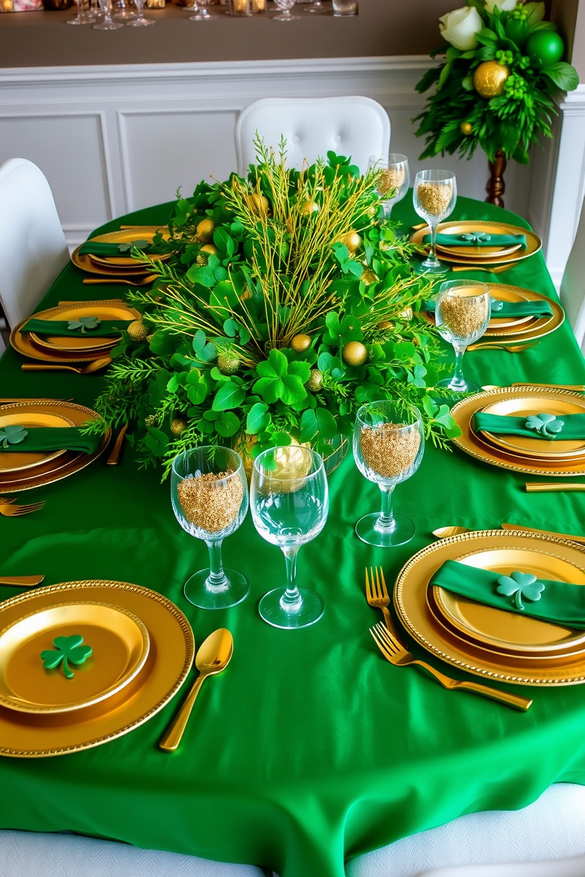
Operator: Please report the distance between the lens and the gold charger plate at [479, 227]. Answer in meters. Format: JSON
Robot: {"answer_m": 2.93}
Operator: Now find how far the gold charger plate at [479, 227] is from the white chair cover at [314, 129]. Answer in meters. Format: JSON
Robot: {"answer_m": 0.68}
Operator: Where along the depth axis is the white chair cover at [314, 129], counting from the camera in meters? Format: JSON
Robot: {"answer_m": 3.40}
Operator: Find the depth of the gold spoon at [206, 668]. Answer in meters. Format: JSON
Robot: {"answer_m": 1.62}
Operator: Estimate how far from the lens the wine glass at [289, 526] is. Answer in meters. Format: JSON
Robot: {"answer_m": 1.65}
